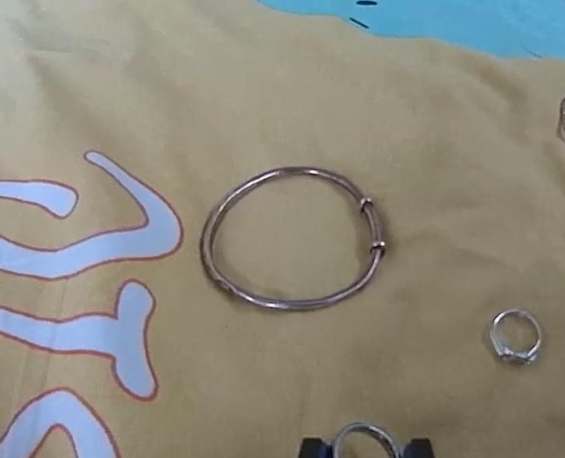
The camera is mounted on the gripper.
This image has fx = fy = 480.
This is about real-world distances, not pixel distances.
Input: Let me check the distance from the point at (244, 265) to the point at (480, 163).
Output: ~11.1 cm
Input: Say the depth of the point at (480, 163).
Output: ~19.8 cm
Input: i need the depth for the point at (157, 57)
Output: ~24.9 cm
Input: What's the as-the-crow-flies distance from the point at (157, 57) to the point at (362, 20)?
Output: ~12.2 cm
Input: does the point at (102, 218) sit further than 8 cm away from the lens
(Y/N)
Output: Y
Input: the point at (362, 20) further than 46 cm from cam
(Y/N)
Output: N
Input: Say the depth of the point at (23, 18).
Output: ~30.5 cm
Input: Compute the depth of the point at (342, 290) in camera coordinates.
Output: ~16.6 cm
